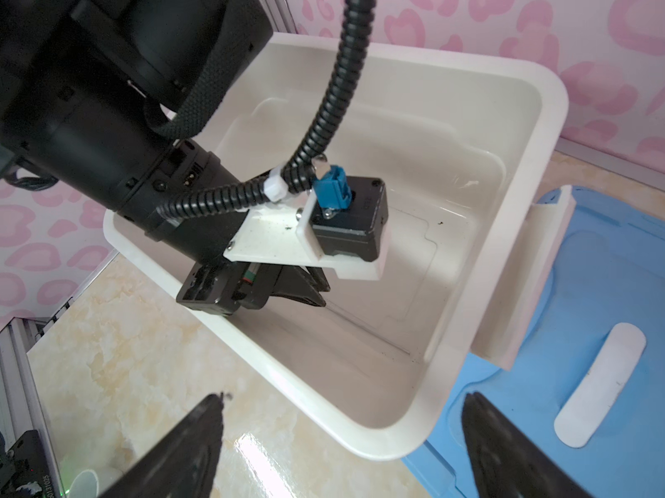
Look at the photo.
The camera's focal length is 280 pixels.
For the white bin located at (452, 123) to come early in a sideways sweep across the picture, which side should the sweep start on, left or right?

right

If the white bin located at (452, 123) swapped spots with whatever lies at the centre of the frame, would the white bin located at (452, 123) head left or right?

left

